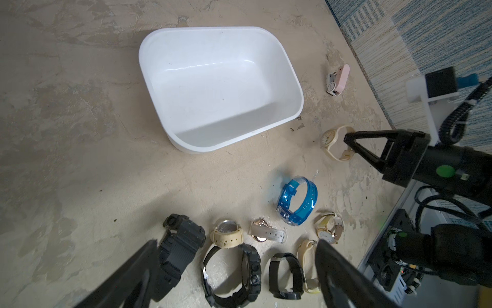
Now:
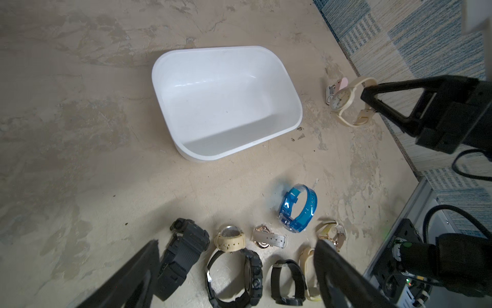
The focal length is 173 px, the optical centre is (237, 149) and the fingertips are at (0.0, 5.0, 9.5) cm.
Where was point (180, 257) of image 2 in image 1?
[174, 256]
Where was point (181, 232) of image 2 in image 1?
[175, 229]
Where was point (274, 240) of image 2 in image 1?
[273, 235]
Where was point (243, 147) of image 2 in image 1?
[241, 137]
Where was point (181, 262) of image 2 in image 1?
[175, 262]
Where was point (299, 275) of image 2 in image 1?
[297, 267]
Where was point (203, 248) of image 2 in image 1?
[198, 245]
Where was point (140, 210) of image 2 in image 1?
[130, 205]
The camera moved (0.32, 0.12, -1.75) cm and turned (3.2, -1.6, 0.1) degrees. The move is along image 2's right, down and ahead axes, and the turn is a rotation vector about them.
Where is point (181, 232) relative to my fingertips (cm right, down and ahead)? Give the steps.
Match in image 1: (175, 229)
Lens distortion: small
Corrected for the turn = (175, 229) rotated by (-3.2, 1.6, -0.1) degrees = (179, 240)
Parallax in y = 240 - 232 = 8 px, too small to triangulate
Depth by eye: about 20.6 cm
Right of the camera: about -6.7 cm
Down from the camera: about 9.3 cm
From the fingertips = (right, down, depth) - fingertips = (-6.7, 9.3, 20.6) - (0.0, 5.0, 9.5) = (-6.7, 4.3, 11.1) cm
Would the fingertips close on that exact spot? no
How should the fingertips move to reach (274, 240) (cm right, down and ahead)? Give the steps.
Match in image 1: (273, 235)
Lens distortion: small
Corrected for the turn = (273, 235) rotated by (-3.2, 1.6, -0.1) degrees = (279, 248)
Parallax in y = 248 - 240 = 8 px, too small to triangulate
Depth by eye: about 22.7 cm
Right of the camera: about 4.8 cm
Down from the camera: about 11.3 cm
From the fingertips = (right, down, depth) - fingertips = (4.8, 11.3, 22.7) - (0.0, 5.0, 9.5) = (4.8, 6.3, 13.2) cm
Would the fingertips close on that exact spot? no
